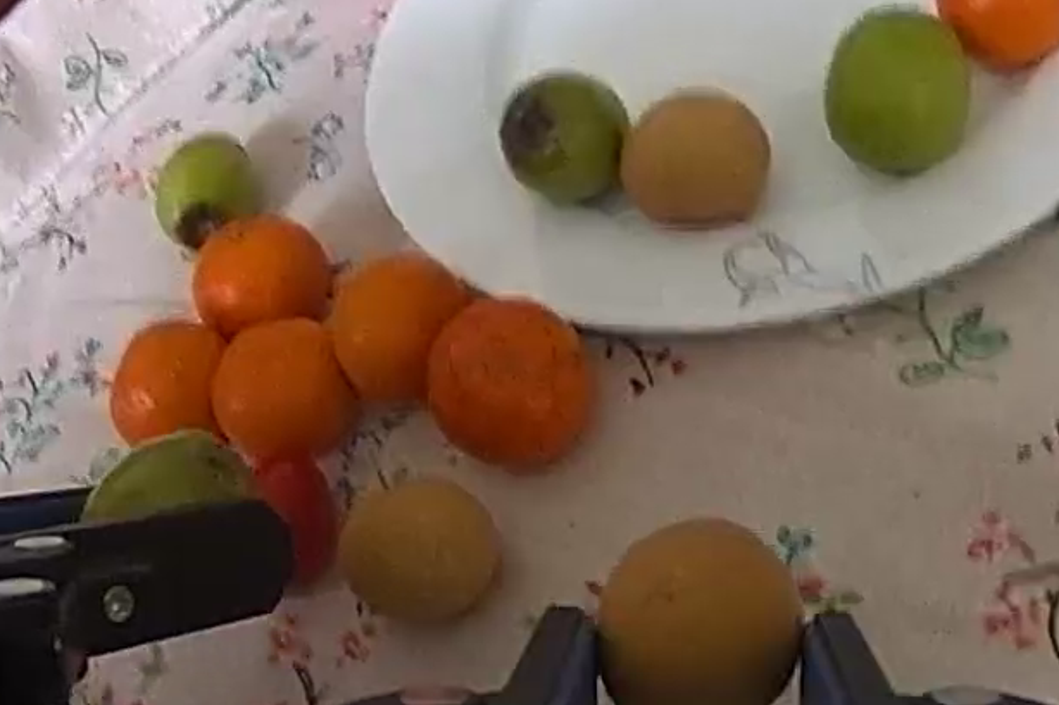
**Do you know how wide the orange at 513,381 is in cm?**
About 3.2 centimeters.

**Estimate how far the orange at 513,381 lies from the round brown fruit at 704,614 in the physical scene. (Unit: cm)**
About 10.7 centimeters.

